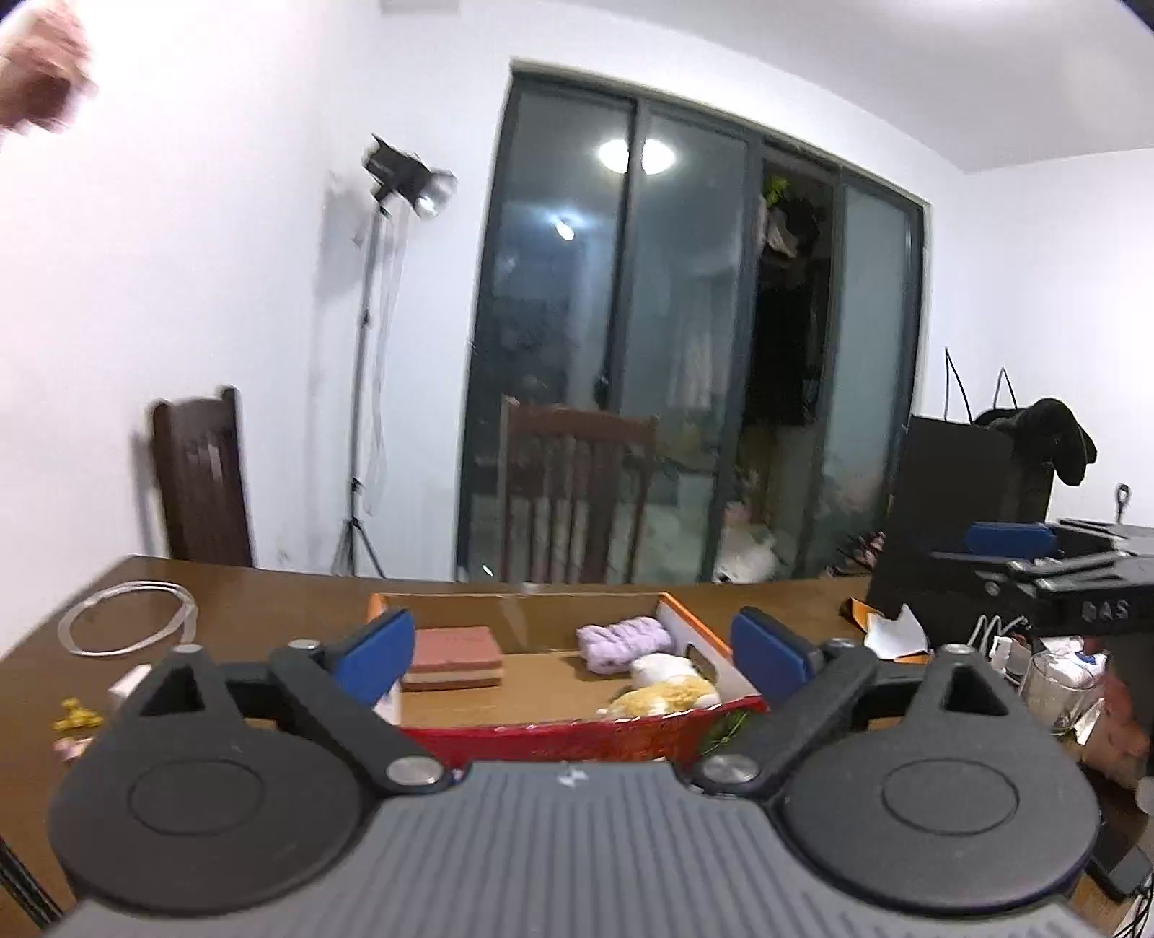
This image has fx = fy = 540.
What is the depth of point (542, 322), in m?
2.104
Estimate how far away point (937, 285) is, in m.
2.368
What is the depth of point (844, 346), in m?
2.399
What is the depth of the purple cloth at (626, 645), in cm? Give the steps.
Real span ≈ 10.0 cm
Edges: (580, 654), (671, 638)
Span in the image = √((671 - 580)² + (654 - 638)²) = 92 px
Distance = focal length × real span / span in the image = 540 × 10.0 / 92 = 58.7 cm
